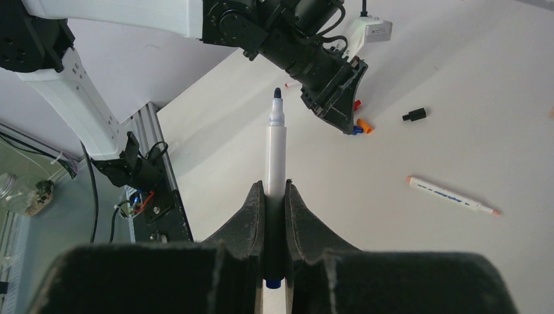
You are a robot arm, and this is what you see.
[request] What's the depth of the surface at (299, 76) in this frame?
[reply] Roughly 400 millimeters.
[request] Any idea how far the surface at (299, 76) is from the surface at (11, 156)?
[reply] 828 millimeters or so.
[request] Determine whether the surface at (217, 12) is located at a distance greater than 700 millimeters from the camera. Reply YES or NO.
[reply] NO.
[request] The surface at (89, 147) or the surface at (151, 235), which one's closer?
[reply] I'd say the surface at (89, 147).
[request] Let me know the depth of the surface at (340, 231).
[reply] It's 409 millimeters away.
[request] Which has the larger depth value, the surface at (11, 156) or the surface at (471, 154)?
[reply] It would be the surface at (11, 156).
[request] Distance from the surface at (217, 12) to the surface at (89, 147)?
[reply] About 337 millimeters apart.
